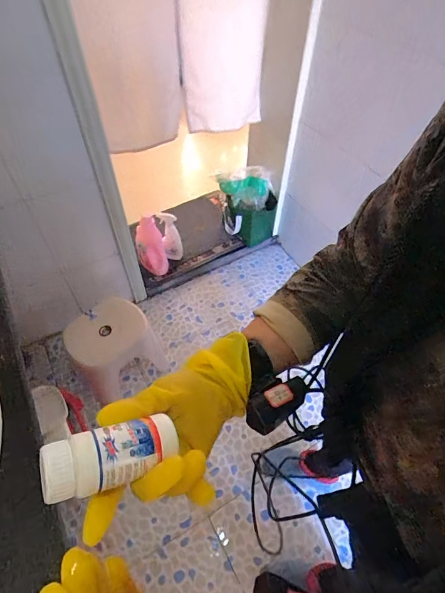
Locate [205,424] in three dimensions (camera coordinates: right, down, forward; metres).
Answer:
(-0.016, 0.118, 0.322)

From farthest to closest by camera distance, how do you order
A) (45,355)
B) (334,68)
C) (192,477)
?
(45,355)
(334,68)
(192,477)

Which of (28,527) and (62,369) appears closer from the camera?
(28,527)

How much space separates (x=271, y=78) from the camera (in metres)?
1.26

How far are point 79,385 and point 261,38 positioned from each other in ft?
4.80

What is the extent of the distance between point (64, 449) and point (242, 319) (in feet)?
4.18

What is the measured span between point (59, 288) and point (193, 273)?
574 mm

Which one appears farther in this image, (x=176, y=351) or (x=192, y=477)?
(x=176, y=351)

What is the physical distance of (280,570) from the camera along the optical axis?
97.6 centimetres

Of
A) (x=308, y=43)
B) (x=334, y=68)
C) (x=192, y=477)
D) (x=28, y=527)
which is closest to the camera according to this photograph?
(x=192, y=477)

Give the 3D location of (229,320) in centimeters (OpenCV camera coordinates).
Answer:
(2.8, 10.4, 149.7)

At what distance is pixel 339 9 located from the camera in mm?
1096

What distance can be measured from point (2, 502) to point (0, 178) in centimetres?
86.3

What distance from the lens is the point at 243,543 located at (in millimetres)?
1037

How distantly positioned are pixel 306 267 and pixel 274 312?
70 millimetres

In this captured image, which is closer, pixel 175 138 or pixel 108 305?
pixel 108 305

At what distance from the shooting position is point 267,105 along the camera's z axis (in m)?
1.37

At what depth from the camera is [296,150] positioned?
140.4cm

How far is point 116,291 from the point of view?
4.775 feet

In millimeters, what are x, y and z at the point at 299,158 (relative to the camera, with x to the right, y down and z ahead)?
(321, -571, 1447)

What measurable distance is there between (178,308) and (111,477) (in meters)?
1.28

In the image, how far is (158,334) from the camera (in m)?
1.43

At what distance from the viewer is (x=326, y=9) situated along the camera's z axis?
1051 mm
